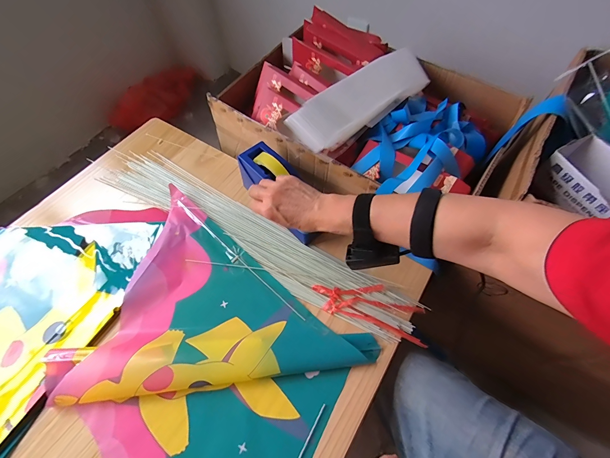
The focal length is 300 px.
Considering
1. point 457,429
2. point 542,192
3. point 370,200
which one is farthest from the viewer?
point 542,192

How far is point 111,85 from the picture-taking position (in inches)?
56.53

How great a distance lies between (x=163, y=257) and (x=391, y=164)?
1.529 ft

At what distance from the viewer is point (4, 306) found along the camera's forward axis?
0.517 m

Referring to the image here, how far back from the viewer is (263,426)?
431 millimetres

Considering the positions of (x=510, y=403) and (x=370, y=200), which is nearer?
(x=370, y=200)

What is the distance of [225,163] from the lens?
693 millimetres

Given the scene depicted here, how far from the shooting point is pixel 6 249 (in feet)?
1.941

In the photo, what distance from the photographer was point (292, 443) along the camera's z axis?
0.420m

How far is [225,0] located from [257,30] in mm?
184

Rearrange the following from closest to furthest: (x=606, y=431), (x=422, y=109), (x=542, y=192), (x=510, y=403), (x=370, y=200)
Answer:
(x=370, y=200) < (x=542, y=192) < (x=422, y=109) < (x=606, y=431) < (x=510, y=403)

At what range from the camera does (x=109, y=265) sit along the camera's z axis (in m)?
0.552

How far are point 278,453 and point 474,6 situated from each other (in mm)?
876

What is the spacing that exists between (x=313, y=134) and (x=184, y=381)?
1.527ft

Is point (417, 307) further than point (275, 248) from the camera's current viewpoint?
No

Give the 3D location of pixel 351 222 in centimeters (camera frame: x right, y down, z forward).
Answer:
(5.7, -0.9, 36.8)

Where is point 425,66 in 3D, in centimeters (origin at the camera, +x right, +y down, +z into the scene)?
(28.2, -37.9, 69.1)

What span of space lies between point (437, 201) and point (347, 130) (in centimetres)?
29.9

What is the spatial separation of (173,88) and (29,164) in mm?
729

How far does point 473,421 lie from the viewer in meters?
0.423

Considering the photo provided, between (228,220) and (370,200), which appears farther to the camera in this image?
(228,220)

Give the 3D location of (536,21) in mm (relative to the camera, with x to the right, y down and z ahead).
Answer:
(421, -376, 538)

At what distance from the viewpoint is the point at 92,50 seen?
52.44 inches
